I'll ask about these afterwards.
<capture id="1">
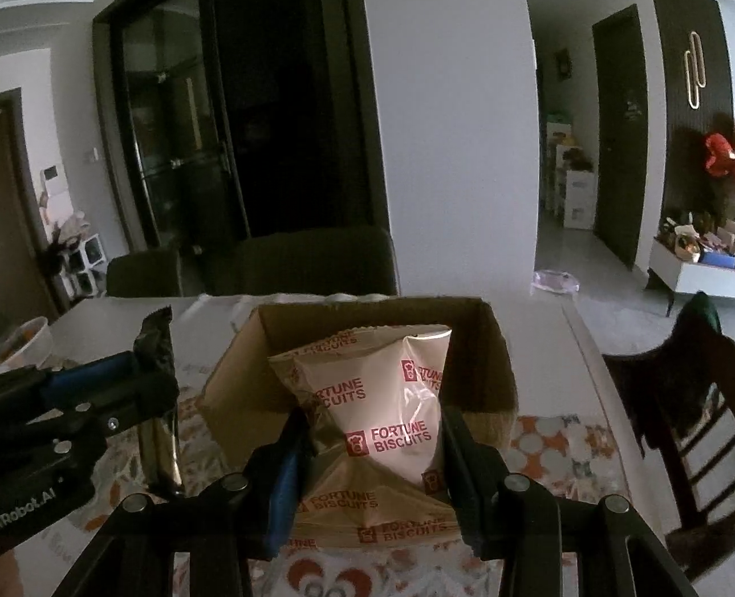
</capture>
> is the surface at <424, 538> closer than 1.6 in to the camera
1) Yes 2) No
2)
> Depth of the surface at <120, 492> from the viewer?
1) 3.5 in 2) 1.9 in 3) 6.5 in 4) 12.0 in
4)
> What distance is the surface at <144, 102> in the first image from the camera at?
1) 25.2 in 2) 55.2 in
2)
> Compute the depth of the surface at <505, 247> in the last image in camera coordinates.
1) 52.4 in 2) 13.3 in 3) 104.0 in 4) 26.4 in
1)
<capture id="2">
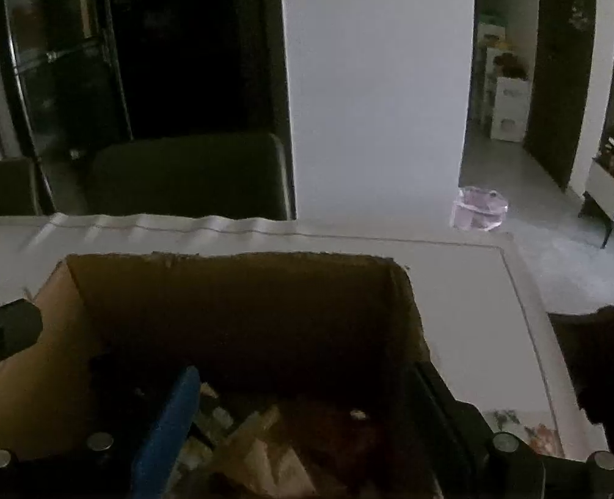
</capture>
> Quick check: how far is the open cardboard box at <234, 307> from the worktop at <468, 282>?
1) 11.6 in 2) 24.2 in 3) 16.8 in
1)
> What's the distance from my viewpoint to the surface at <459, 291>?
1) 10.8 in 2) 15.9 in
2)
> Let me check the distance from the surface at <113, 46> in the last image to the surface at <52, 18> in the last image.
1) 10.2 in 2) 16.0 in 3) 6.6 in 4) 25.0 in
2)
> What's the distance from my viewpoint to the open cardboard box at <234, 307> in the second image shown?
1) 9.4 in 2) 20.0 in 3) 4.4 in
1)
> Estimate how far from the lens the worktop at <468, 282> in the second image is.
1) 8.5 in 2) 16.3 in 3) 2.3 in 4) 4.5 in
2)
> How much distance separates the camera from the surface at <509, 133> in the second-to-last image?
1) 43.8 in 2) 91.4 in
1)
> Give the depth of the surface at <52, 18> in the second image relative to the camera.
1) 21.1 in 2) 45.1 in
2)
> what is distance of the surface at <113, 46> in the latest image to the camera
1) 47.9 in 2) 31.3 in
1)
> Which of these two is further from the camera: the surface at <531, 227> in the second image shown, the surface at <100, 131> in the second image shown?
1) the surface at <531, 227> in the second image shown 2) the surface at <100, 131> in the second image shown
1)
